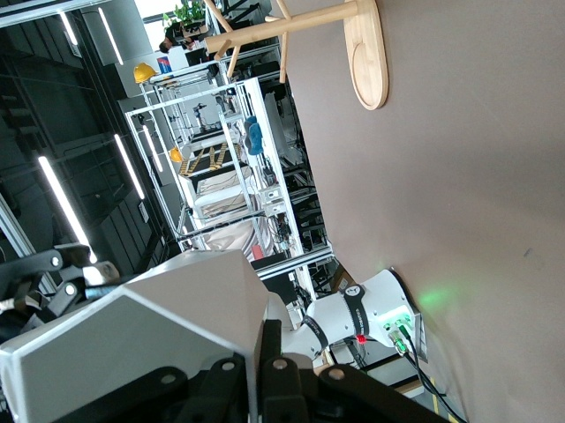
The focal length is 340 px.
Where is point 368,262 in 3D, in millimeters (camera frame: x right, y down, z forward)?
(274, 162, 1119)

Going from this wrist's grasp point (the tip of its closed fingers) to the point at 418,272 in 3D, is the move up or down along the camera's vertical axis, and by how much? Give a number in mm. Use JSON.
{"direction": "down", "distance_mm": 75}

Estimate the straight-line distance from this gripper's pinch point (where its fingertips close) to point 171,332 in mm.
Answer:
47

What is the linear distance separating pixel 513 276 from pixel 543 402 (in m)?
0.196

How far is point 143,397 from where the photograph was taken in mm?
99

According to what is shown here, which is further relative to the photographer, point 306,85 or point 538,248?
point 306,85

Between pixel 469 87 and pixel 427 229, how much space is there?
0.303 meters

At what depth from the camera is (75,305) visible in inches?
9.88

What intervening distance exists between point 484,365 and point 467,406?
190 millimetres

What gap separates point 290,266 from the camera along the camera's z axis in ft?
5.275

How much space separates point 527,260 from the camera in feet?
1.414

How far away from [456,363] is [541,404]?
230 millimetres

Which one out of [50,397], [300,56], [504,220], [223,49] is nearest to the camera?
[50,397]

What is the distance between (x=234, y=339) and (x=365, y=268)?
1098 millimetres

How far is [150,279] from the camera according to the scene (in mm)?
151

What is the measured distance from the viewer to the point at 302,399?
0.092m

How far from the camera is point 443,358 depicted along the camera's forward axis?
776 millimetres

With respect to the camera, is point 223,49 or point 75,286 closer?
point 75,286

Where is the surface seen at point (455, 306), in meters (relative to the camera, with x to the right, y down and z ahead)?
(0.326, 0.179, 0.649)

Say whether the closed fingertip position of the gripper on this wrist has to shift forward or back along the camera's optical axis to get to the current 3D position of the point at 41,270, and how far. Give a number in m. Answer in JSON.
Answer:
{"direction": "forward", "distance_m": 0.094}

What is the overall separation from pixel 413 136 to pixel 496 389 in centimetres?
47.1

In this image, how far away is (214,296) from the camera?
0.152m

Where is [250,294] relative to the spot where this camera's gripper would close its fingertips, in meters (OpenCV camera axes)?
(-0.006, -0.020, 0.002)

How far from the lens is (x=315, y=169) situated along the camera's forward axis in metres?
1.429

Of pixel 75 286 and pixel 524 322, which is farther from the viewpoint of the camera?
pixel 524 322

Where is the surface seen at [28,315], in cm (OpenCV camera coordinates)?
(-18.8, 7.5, 24.8)

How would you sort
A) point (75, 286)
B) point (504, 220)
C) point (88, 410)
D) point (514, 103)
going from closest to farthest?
1. point (88, 410)
2. point (75, 286)
3. point (514, 103)
4. point (504, 220)
